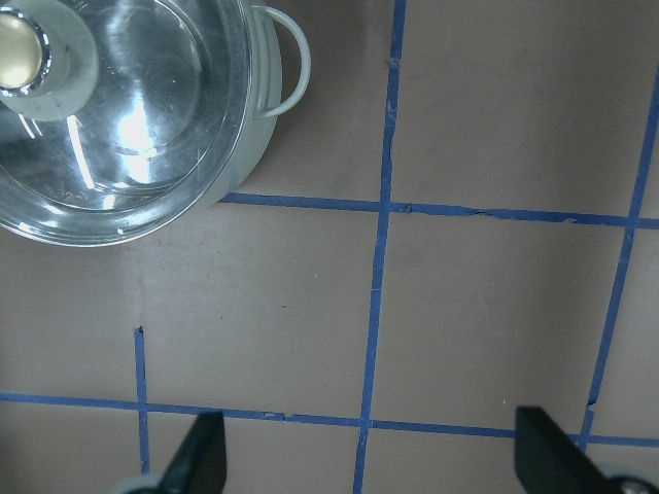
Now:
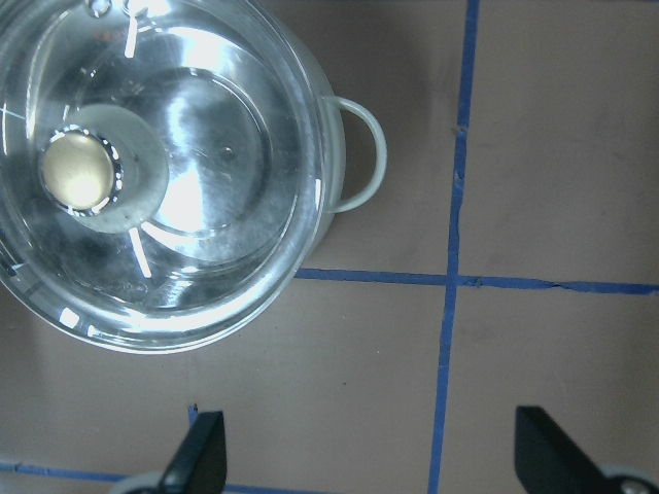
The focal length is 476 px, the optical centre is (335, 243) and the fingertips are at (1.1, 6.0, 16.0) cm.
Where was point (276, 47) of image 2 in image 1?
out of view
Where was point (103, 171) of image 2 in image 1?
[32, 53]
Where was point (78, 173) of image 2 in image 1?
[8, 53]
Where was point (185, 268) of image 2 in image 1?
[128, 185]
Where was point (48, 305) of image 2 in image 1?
out of view
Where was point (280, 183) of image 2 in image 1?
[218, 98]
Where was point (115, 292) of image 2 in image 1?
[55, 197]
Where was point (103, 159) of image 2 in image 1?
[33, 42]
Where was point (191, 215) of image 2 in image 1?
[132, 133]
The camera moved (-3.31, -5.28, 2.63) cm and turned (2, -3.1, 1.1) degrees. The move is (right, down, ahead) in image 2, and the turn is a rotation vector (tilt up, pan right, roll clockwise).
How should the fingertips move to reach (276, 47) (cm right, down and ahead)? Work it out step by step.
In image 1: out of view, so can't triangulate
Estimated depth ~ 27.0 cm
Right of the camera = (x - centre x) * depth / focal length = (276 - 335) * 27.0 / 476 = -3.3 cm
Down from the camera = (y - centre y) * depth / focal length = (47 - 243) * 27.0 / 476 = -11.1 cm
Offset = (right, down, depth) - fingertips = (-3.3, -11.1, 27.0) - (1.1, 6.0, 16.0) = (-4.4, -17.1, 11.0) cm
Between the fingers? no
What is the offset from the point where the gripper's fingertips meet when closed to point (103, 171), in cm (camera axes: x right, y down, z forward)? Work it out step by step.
In image 1: (32, 53)
Lens distortion: small
Corrected for the turn = (32, 53) rotated by (-2, 3.1, -1.1) degrees = (67, 83)
Disparity in y = 83 - 171 = -88 px
Pixels from centre = 83 - 243 = -160 px
Depth = (focal length * move down - pixels from centre * move ahead) / disparity = (476 * (-5.28) - (-160) * 2.63) / (-88) = (-2513.28 - (-420.8)) / (-88) = -2092.48 / (-88) = 23.8 cm
Right of the camera = (x - centre x) * depth / focal length = (103 - 335) * 23.8 / 476 = -11.6 cm
Down from the camera = (y - centre y) * depth / focal length = (171 - 243) * 23.8 / 476 = -3.6 cm
Offset = (right, down, depth) - fingertips = (-11.6, -3.6, 23.8) - (1.1, 6.0, 16.0) = (-12.7, -9.6, 7.8) cm
Between the fingers? no
